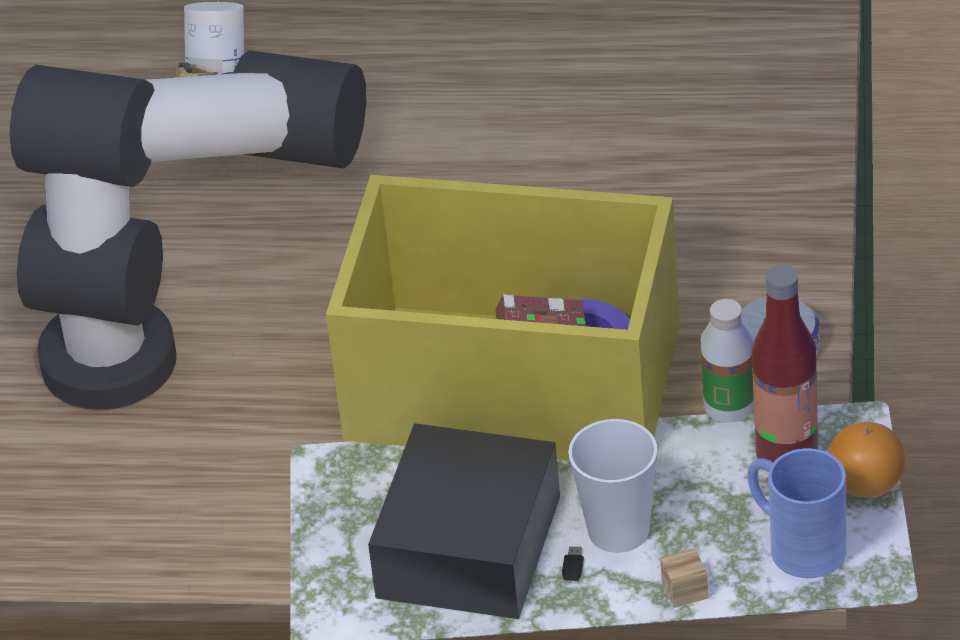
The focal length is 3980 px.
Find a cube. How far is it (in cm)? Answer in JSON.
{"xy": [684, 578], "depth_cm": 366.5}
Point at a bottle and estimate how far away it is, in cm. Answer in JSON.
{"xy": [784, 372], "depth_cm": 370.6}
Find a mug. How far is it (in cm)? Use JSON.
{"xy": [804, 511], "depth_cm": 363.8}
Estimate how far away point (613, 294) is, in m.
3.931
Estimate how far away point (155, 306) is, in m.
3.990
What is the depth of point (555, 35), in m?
4.302
